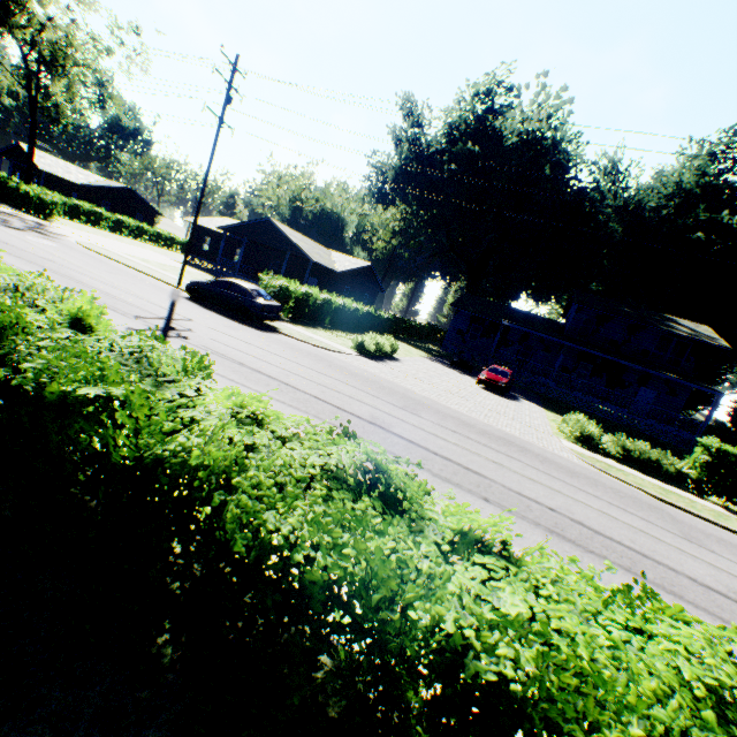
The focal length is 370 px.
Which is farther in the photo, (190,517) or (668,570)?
(668,570)

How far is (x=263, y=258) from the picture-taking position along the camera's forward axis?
3906cm

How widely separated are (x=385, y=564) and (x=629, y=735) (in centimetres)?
109

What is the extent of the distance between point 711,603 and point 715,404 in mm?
26094

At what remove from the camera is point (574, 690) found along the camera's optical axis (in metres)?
1.59

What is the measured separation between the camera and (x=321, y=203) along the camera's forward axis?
65188mm

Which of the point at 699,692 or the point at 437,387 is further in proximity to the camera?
the point at 437,387

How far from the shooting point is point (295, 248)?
31.6 meters

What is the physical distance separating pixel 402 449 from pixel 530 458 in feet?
17.3

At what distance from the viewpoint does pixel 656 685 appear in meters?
1.63

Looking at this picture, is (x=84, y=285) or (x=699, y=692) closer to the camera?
(x=699, y=692)

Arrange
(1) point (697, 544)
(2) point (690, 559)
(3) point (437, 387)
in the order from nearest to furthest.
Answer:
(2) point (690, 559), (1) point (697, 544), (3) point (437, 387)

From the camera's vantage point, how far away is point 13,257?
13.5 meters

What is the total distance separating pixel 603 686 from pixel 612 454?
17.2 m

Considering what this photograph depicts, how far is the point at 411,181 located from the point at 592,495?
5272 centimetres

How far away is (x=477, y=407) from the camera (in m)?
16.8

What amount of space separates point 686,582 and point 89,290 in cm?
1778

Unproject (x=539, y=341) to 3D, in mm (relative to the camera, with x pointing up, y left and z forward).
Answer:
(2492, -15749, 33938)

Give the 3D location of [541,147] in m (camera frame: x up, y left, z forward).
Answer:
(25.27, -19.86, 42.22)

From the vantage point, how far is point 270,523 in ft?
6.32

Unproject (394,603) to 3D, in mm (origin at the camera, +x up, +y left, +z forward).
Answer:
(-1092, -120, 1709)

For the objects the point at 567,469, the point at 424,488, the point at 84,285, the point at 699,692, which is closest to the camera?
the point at 699,692

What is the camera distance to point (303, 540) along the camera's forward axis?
1.84 m
